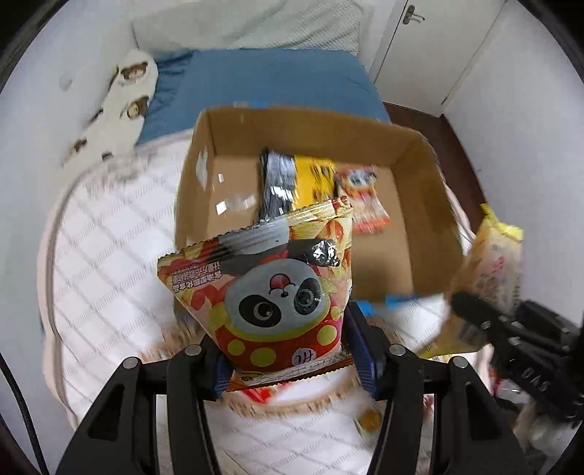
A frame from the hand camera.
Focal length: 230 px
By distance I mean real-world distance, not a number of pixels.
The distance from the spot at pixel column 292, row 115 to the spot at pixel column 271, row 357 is 0.269 m.
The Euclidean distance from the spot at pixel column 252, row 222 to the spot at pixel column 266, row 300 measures 0.228 m.
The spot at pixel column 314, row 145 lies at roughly 0.303 m from the camera.
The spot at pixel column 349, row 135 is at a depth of 0.285 m.
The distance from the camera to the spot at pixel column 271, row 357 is 0.085 m.
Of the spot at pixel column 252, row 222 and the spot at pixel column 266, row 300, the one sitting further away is the spot at pixel column 252, row 222.
